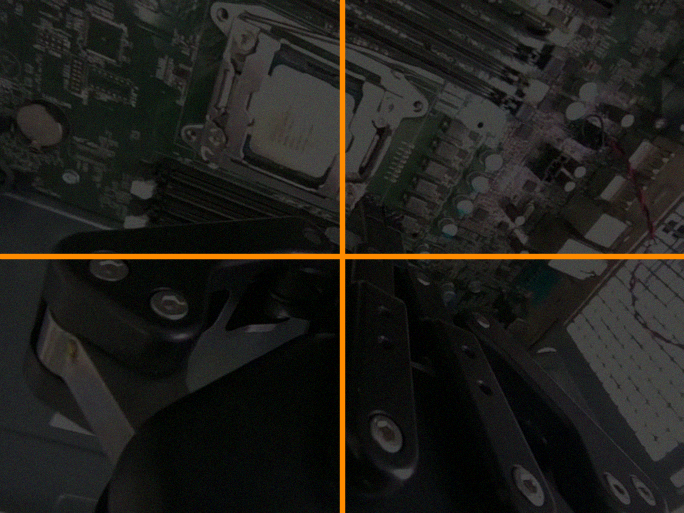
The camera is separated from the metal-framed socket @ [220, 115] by 19.8 cm.
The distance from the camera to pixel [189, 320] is 7.0 cm.
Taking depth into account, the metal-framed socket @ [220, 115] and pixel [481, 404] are 17.3 cm apart.
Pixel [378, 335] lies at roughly 8.4 cm from the camera.
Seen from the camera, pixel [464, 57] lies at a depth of 18.5 cm.
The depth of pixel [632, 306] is 18.7 cm.
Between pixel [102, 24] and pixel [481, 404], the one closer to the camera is pixel [481, 404].
